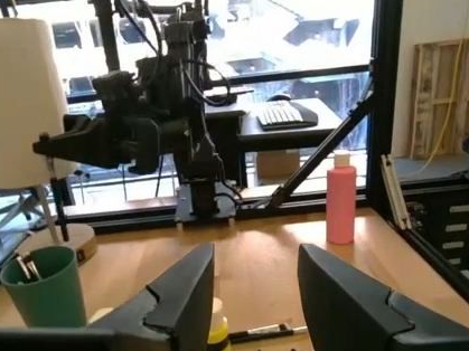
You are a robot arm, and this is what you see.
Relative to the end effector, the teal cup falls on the left.
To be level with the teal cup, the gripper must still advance 25.0 cm.
